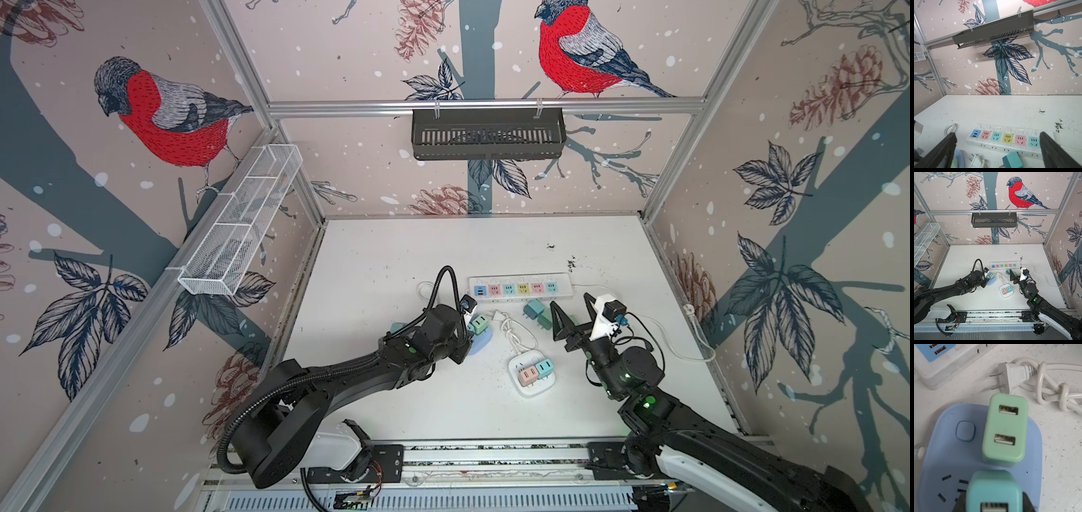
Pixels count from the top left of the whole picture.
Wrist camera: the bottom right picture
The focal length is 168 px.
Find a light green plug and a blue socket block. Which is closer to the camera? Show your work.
Light green plug: pixel (1004, 429), depth ~ 10.5 cm
Blue socket block: pixel (941, 460), depth ~ 13.6 cm
Comparison: 10.5 < 13.6
Closer to the camera: light green plug
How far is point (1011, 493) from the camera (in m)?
0.076
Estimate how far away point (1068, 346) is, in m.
0.220
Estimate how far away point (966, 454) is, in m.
0.137
